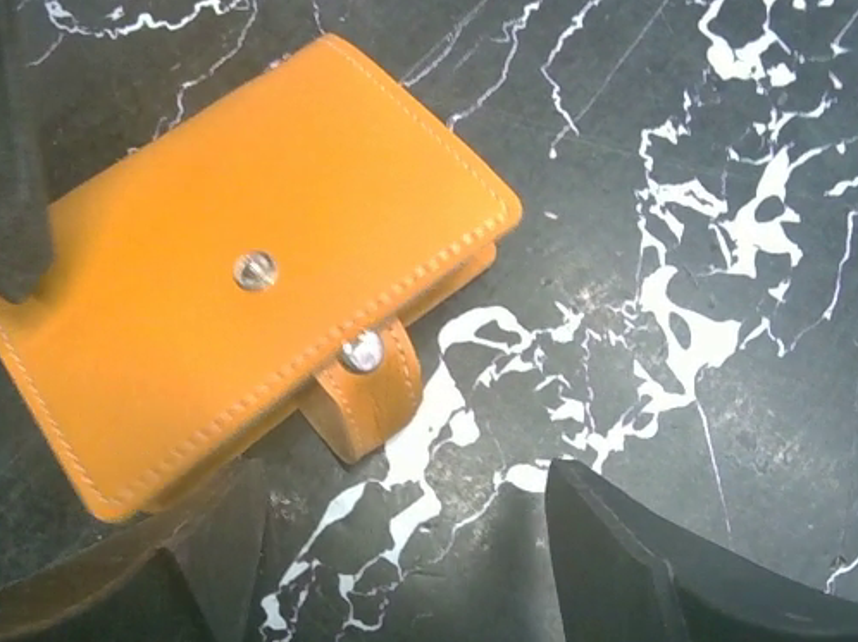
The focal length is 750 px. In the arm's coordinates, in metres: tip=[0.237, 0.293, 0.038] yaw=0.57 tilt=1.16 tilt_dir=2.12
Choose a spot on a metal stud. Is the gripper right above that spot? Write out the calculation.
Metal stud: at (257, 272)
Where the gripper would land: (400, 491)
Offset right in the picture ≈ -0.029 m
Offset up in the picture ≈ 0.040 m
Picture right, in the arm's axes = (cos(yaw), sin(yaw)) = (cos(0.57), sin(0.57)) = (0.842, 0.540)
Picture up, in the arm's axes = (-sin(yaw), cos(yaw)) = (-0.540, 0.842)
Move = offset right × picture right + offset up × picture up = -0.029 × (0.842, 0.540) + 0.040 × (-0.540, 0.842) = (-0.046, 0.018) m
New position = tip + move = (0.237, 0.293) + (-0.046, 0.018) = (0.191, 0.311) m
Distance to move = √((-0.046)² + 0.018²) = 0.049 m
Lined up (within 0.02 m)? 0.049 ≥ 0.02, so no
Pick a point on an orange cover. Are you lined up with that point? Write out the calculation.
Orange cover: at (317, 174)
Where the gripper would land: (400, 491)
Offset right in the picture ≈ -0.018 m
Offset up in the picture ≈ 0.063 m
Picture right, in the arm's axes = (cos(yaw), sin(yaw)) = (cos(0.57), sin(0.57)) = (0.842, 0.540)
Picture up, in the arm's axes = (-sin(yaw), cos(yaw)) = (-0.540, 0.842)
Move = offset right × picture right + offset up × picture up = -0.018 × (0.842, 0.540) + 0.063 × (-0.540, 0.842) = (-0.049, 0.043) m
New position = tip + move = (0.237, 0.293) + (-0.049, 0.043) = (0.188, 0.336) m
Distance to move = √((-0.049)² + 0.043²) = 0.065 m
Lined up (within 0.02 m)? 0.065 ≥ 0.02, so no
